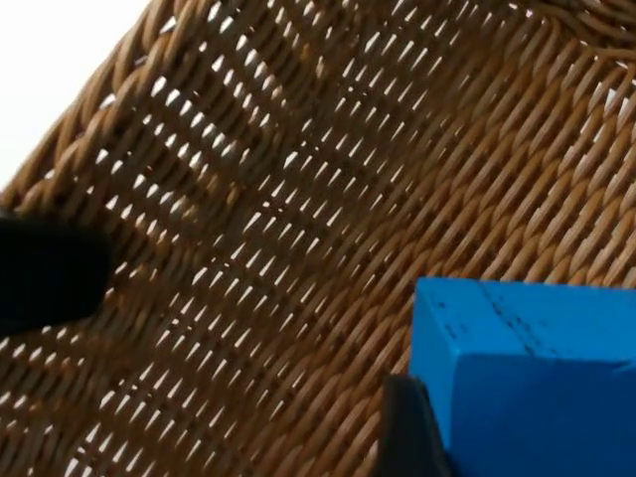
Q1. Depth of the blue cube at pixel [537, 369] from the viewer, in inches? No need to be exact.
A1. 4 in.

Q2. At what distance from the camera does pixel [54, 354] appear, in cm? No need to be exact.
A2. 18 cm.

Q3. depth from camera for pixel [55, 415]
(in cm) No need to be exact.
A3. 19 cm.

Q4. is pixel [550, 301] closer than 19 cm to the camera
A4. Yes.

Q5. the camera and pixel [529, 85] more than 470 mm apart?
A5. No.

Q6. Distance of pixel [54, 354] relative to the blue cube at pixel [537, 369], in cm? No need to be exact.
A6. 14 cm.

